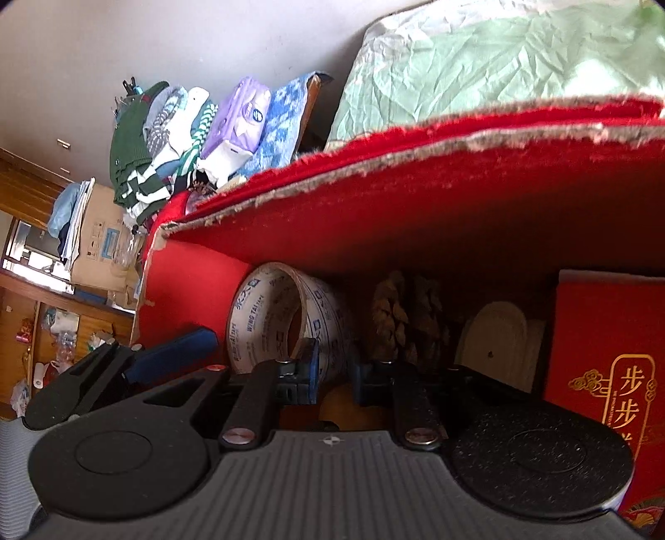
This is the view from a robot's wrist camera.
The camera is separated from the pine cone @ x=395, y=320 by 0.15 metres.
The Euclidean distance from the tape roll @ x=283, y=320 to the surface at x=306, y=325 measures 0.09 metres.
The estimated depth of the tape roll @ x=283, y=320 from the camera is 0.25 metres.
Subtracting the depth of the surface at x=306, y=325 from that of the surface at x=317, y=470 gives -0.12 metres.
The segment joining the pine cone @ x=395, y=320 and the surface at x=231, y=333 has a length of 0.12 metres.
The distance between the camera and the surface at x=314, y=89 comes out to 0.41 metres.
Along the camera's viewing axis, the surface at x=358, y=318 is 0.20 metres out.
